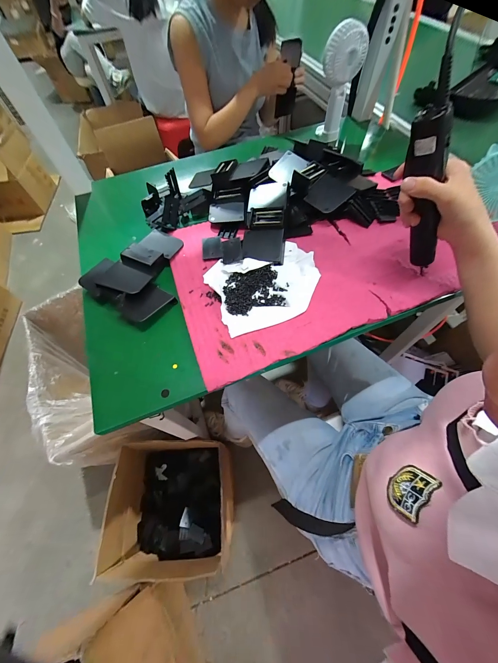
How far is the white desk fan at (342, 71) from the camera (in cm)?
56.1
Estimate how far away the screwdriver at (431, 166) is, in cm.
32.9
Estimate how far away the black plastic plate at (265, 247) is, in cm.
44.9
